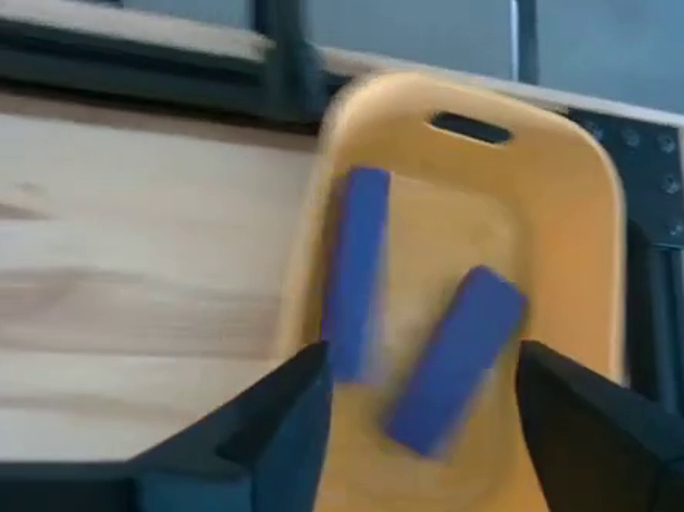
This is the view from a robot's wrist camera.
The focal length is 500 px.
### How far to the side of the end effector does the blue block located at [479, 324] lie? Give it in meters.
0.032 m to the right.

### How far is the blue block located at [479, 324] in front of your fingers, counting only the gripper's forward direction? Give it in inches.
Approximately 3.6 in.

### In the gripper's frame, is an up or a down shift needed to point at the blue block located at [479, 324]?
Down.

